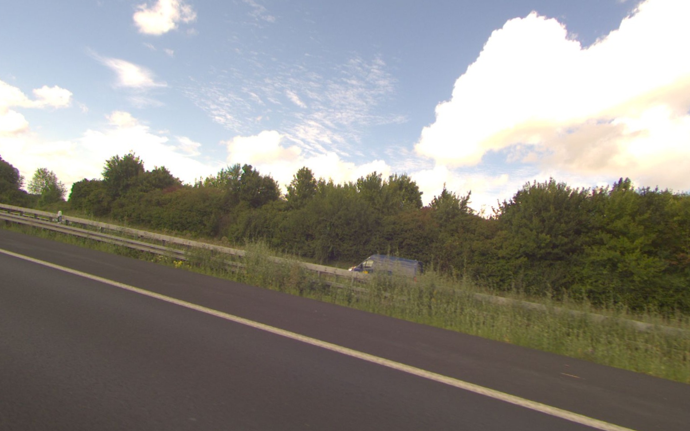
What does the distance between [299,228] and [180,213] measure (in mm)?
16950

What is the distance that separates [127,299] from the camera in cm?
782

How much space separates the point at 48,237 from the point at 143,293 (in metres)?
13.9

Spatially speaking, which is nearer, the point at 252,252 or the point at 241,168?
the point at 252,252

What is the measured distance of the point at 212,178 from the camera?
68213 mm

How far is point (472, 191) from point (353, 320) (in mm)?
38424

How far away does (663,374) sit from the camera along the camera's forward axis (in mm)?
7510

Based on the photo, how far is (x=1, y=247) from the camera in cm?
1327

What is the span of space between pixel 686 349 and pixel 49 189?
8591cm

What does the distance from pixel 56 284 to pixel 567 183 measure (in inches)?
1619

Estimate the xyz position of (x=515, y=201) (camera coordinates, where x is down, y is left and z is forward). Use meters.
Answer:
(-1.27, -16.61, 42.20)

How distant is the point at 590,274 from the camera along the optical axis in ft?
118

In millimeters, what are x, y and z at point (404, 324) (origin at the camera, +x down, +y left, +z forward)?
(2112, -1207, 8662)

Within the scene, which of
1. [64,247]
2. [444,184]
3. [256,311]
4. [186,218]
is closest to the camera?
[256,311]

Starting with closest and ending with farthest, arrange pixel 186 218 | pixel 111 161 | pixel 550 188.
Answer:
pixel 550 188, pixel 186 218, pixel 111 161

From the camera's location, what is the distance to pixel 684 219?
117ft

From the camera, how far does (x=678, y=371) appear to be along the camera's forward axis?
305 inches

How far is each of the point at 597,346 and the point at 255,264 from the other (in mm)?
9594

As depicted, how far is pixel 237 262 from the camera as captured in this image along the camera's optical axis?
564 inches

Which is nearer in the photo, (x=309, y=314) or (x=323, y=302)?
(x=309, y=314)

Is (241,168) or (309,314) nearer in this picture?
(309,314)

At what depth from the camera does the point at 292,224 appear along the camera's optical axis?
156ft

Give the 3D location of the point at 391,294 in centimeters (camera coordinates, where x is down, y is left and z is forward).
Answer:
(204, -124, 1161)
